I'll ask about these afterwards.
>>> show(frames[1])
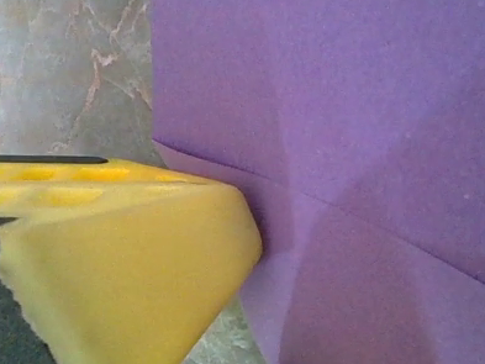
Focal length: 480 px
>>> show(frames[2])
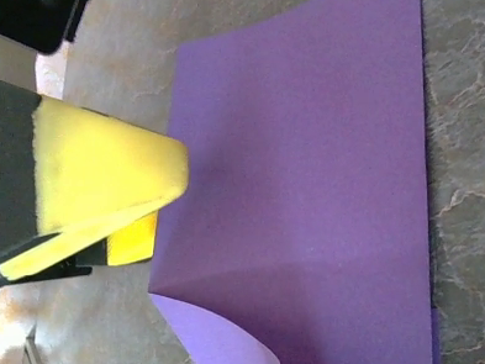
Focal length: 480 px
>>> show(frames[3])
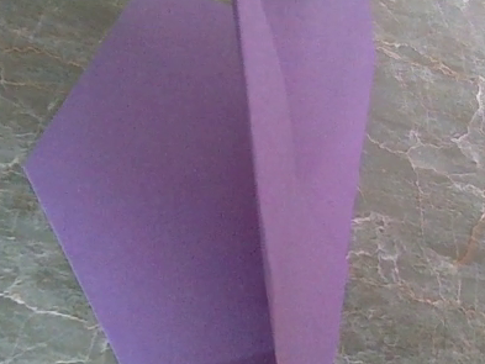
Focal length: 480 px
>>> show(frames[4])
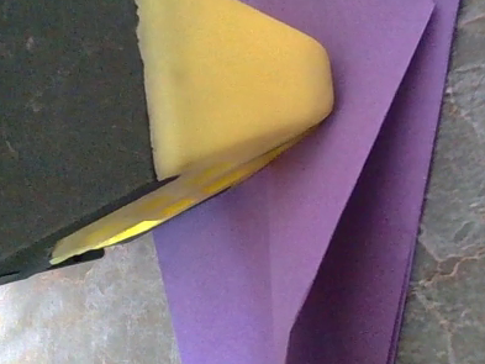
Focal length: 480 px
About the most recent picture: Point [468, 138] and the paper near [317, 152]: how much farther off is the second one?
20 mm
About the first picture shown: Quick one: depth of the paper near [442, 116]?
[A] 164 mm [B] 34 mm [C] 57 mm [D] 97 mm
C
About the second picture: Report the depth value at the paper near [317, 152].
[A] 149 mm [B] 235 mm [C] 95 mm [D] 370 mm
A
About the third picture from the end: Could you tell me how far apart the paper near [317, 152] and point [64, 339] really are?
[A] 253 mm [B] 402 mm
B
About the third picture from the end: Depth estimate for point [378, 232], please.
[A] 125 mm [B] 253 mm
A
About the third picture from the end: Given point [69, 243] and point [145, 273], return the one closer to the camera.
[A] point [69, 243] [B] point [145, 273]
A
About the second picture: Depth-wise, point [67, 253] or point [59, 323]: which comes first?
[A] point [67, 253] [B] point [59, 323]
A
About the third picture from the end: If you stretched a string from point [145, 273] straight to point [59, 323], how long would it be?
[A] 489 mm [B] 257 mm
B
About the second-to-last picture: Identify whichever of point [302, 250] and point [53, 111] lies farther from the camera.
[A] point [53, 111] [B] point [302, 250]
A
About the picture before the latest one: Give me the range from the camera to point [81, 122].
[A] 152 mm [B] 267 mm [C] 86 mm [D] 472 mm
A
